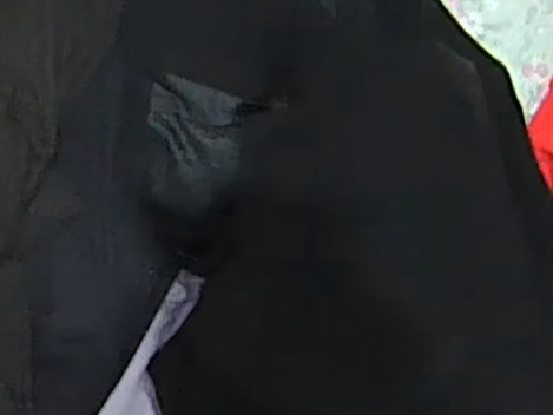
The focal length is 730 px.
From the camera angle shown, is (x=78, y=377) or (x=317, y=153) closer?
(x=78, y=377)

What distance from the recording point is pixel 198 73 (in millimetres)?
549

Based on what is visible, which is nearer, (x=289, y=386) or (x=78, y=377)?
(x=78, y=377)

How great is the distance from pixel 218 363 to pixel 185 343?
32 mm

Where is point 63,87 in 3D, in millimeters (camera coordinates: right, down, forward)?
(-148, -81, 511)

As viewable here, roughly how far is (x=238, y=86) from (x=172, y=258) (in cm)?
14.0

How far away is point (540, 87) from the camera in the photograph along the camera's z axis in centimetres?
66.2

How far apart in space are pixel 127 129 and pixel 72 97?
1.73 inches

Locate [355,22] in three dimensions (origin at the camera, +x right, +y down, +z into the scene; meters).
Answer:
(0.061, -0.142, 0.594)

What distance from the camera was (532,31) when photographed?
0.672 m

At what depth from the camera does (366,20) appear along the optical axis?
0.598 meters

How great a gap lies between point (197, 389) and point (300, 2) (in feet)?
1.027

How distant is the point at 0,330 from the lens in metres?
0.513

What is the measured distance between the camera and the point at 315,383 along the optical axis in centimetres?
59.2

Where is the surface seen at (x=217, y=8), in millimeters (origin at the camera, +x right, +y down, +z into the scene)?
(-44, -143, 551)

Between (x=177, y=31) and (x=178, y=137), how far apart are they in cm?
7.5

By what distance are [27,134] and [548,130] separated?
0.432 metres

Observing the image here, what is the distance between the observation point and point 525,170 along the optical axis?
61.5 centimetres

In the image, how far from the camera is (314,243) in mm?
595

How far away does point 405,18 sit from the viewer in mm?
611
